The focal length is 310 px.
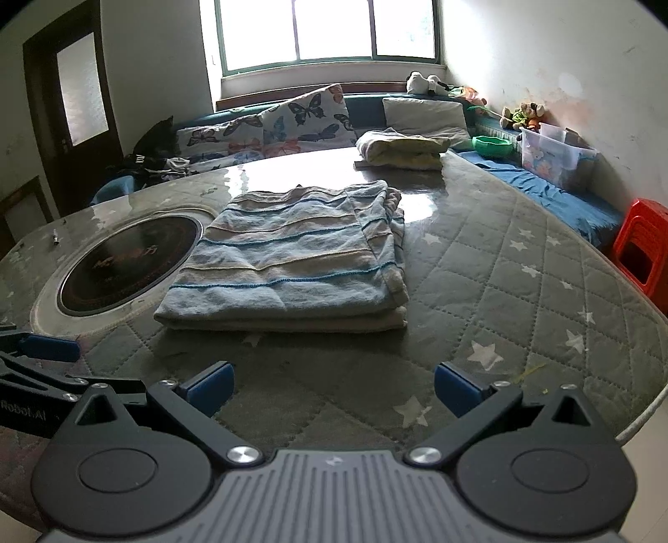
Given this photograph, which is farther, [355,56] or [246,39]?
[355,56]

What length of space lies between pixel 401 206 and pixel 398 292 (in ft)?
0.724

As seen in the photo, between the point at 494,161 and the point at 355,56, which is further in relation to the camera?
the point at 355,56

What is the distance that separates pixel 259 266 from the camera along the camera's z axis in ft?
0.864

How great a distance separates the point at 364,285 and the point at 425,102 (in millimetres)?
2119

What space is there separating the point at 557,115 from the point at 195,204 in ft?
6.668

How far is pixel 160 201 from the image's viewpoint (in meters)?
0.515

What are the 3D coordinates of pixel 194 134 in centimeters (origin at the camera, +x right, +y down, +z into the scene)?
(-90.5, -100.6, 169.4)

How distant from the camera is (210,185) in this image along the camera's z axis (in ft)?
1.777

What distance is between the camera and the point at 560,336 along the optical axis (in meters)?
0.197

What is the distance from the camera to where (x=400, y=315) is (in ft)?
0.696

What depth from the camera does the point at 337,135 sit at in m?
1.823

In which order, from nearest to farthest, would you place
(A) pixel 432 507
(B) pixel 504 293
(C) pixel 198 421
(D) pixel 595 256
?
(A) pixel 432 507
(C) pixel 198 421
(B) pixel 504 293
(D) pixel 595 256

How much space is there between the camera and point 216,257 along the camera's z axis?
0.909ft

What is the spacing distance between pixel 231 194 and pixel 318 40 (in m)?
2.703

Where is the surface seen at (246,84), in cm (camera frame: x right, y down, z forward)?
(-75.8, -177.4, 218.9)

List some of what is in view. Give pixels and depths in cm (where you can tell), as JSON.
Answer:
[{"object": "clear storage box", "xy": [551, 158]}, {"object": "round black induction cooktop", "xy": [129, 262], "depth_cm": 34.8}, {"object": "red stool", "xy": [642, 250]}]

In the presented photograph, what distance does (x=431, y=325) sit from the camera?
223mm
